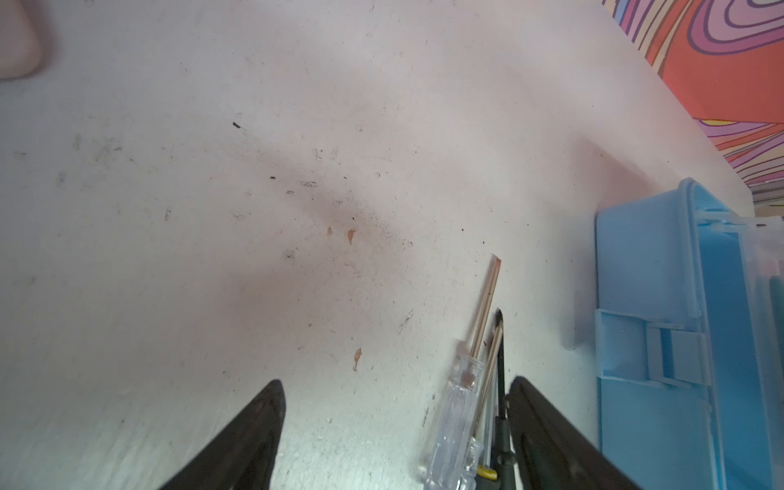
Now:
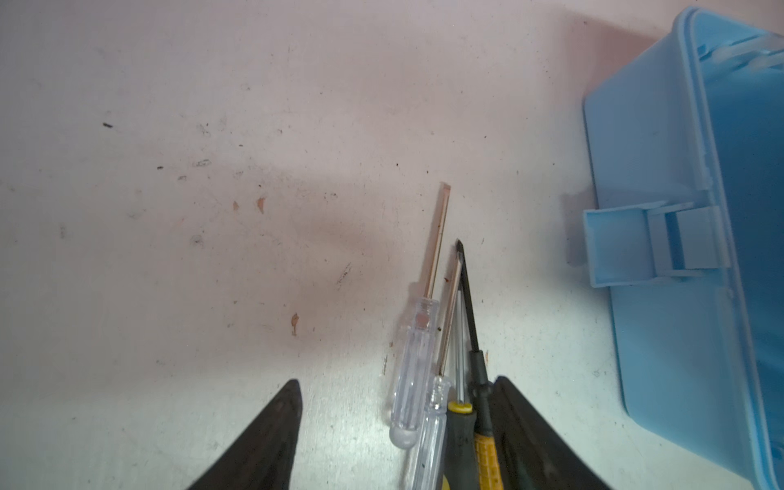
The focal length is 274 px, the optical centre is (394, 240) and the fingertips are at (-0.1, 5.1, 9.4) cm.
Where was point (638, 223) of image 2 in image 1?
[638, 331]
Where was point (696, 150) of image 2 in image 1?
[690, 285]
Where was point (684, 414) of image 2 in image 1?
out of view
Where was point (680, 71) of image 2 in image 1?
[681, 222]
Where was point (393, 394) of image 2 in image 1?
[429, 449]
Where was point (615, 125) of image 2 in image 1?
[622, 245]
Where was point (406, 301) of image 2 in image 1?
[451, 357]
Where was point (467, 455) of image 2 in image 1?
out of view
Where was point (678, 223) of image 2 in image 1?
[671, 339]
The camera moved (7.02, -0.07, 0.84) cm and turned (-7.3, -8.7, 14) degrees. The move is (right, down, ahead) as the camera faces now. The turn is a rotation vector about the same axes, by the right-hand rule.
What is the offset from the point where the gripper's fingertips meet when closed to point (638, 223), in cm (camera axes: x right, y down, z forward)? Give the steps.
Same point in image 1: (638, 331)
Lens distortion: small
Corrected for the turn = (638, 331) rotated by (7.3, 8.7, -14) degrees = (732, 231)
Parallax in x = 732 - 638 = 94 px
Pixels from centre = 732 - 394 = 338 px
Depth = (focal length * move right - pixels from centre * move ahead) / parallax = (274 * 7.02 - 338 * 0.84) / 94 = (1923.48 - 283.92) / 94 = 1639.56 / 94 = 17.4 cm
Right of the camera = (x - centre x) * depth / focal length = (638 - 394) * 17.4 / 274 = 15.5 cm
Down from the camera = (y - centre y) * depth / focal length = (223 - 240) * 17.4 / 274 = -1.1 cm
From the fingertips = (right, down, depth) - fingertips = (15.5, -1.1, 17.4) - (-0.1, 5.1, 9.4) = (15.6, -6.2, 8.0) cm
Would closing now pinch that exact spot? no
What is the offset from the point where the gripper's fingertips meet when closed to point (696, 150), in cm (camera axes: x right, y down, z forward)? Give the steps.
Same point in image 1: (690, 285)
Lens distortion: small
Corrected for the turn = (690, 285) rotated by (7.3, 8.7, -14) degrees = (799, 162)
Parallax in x = 799 - 696 = 103 px
Pixels from centre = 799 - 394 = 405 px
Depth = (focal length * move right - pixels from centre * move ahead) / parallax = (274 * 7.02 - 405 * 0.84) / 103 = (1923.48 - 340.2) / 103 = 1583.28 / 103 = 15.4 cm
Right of the camera ≈ 17.0 cm
Down from the camera ≈ -4.7 cm
From the fingertips = (right, down, depth) - fingertips = (17.0, -4.7, 15.4) - (-0.1, 5.1, 9.4) = (17.1, -9.8, 6.0) cm
Would closing now pinch that exact spot? no
